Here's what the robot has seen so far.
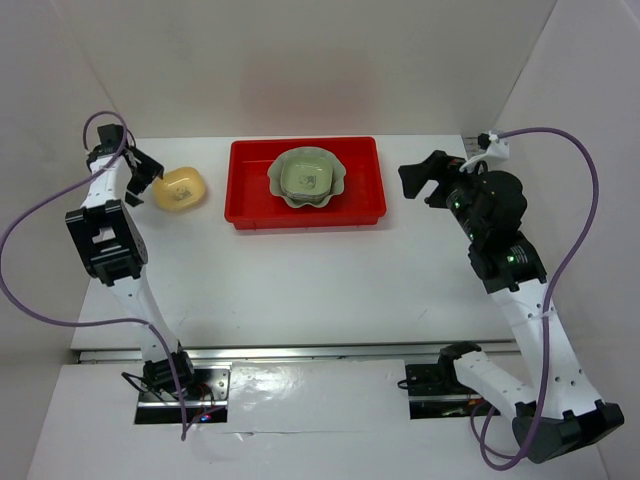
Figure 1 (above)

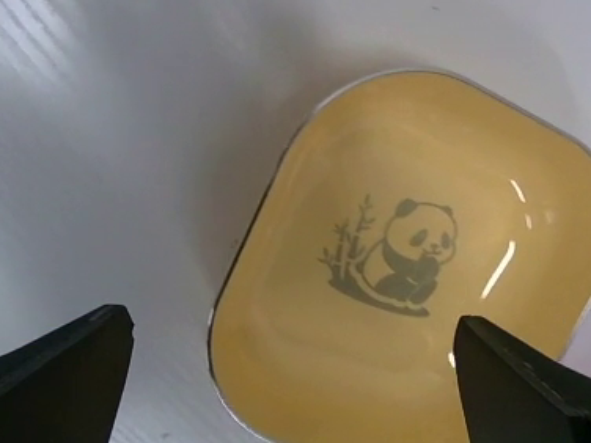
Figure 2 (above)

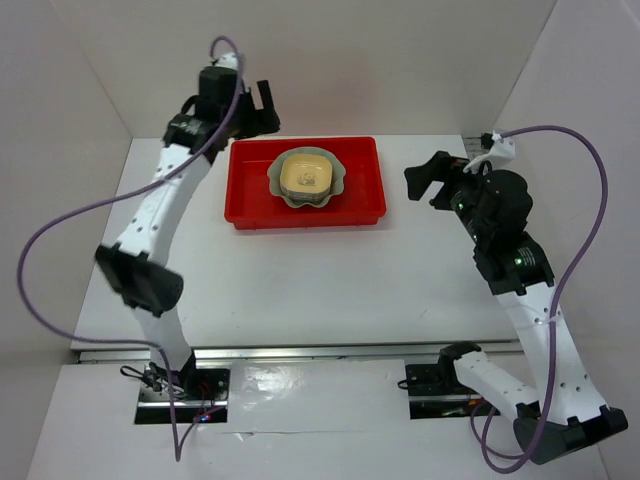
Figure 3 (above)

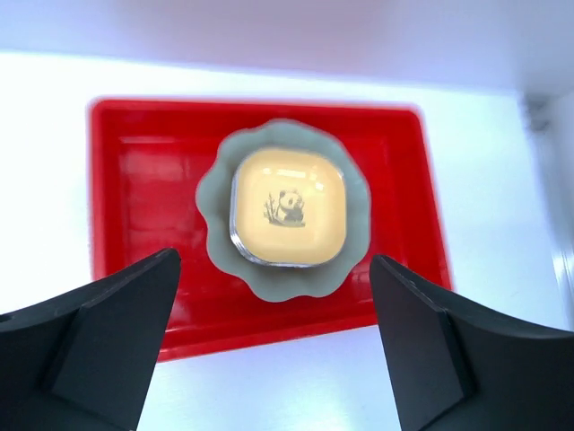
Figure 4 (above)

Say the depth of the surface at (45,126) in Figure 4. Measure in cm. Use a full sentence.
From where the picture was taken, the surface at (45,126) in Figure 4 is about 43.4 cm away.
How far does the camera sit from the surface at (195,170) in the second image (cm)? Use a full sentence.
The surface at (195,170) in the second image has a depth from the camera of 21.9 cm.
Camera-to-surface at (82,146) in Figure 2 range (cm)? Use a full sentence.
The surface at (82,146) in Figure 2 is at a depth of 20.7 cm.
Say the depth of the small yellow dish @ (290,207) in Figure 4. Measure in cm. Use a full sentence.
Measured from the camera, the small yellow dish @ (290,207) in Figure 4 is 47.6 cm away.
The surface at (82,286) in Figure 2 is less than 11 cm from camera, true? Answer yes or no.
no
